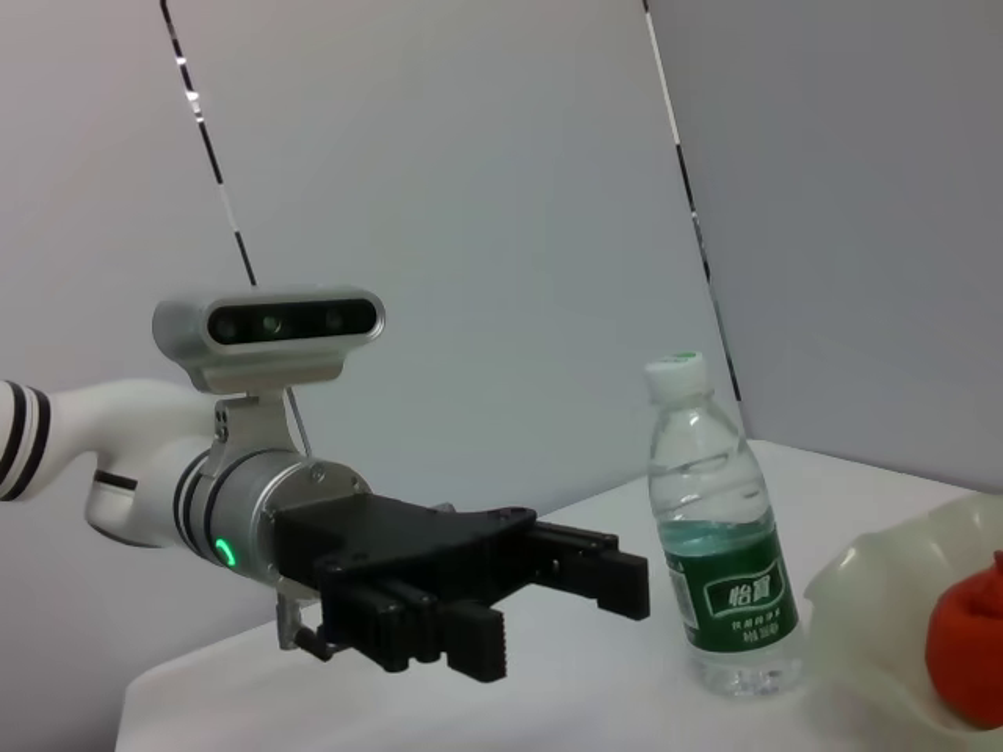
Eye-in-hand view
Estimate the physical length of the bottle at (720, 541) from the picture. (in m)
Approximately 0.181 metres.
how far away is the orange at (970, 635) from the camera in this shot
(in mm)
That's 410 millimetres.
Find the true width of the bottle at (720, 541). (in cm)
I'd say 6.0 centimetres.
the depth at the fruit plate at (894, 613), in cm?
Maybe 48.3 centimetres.
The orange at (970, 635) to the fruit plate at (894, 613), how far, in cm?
Just about 7.3 centimetres.
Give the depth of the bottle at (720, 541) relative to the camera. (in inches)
About 18.7 inches.
